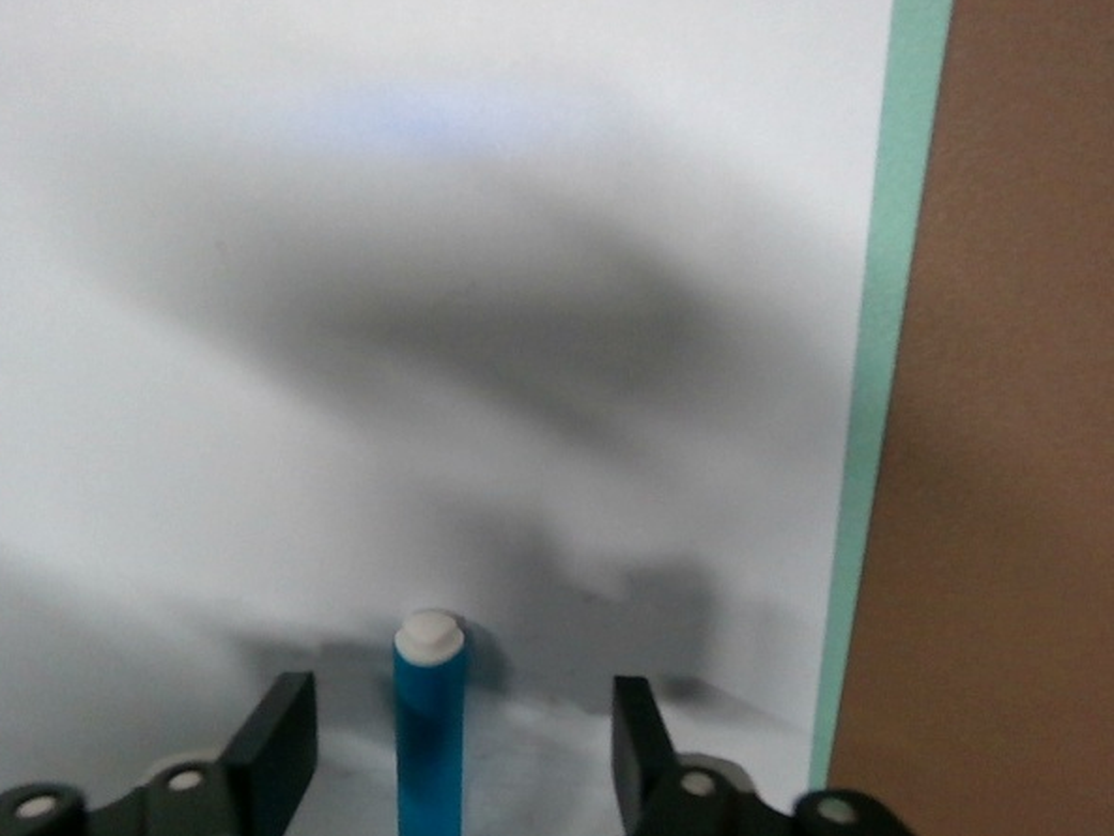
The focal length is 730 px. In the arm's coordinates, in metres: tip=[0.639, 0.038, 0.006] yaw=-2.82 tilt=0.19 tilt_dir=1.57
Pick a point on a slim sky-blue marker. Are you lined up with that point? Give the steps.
Slim sky-blue marker: at (429, 746)
Where the gripper would land: (469, 710)
Offset right in the image ≈ -0.009 m
Offset up in the image ≈ -0.007 m
Image right, in the arm's axes = (cos(yaw), sin(yaw)) = (cos(-2.82), sin(-2.82)) = (-0.949, -0.316)
Image up, in the arm's axes = (-sin(yaw), cos(yaw)) = (0.316, -0.949)
Move = offset right × image right + offset up × image up = -0.009 × (-0.949, -0.316) + (-0.007) × (0.316, -0.949) = (0.006, 0.009) m
Goal = tip + move = (0.639, 0.038) + (0.006, 0.009) = (0.645, 0.047) m
Distance to move = √(0.006² + 0.009²) = 0.011 m
Lined up (within 0.02 m)? 0.011 < 0.02, so yes
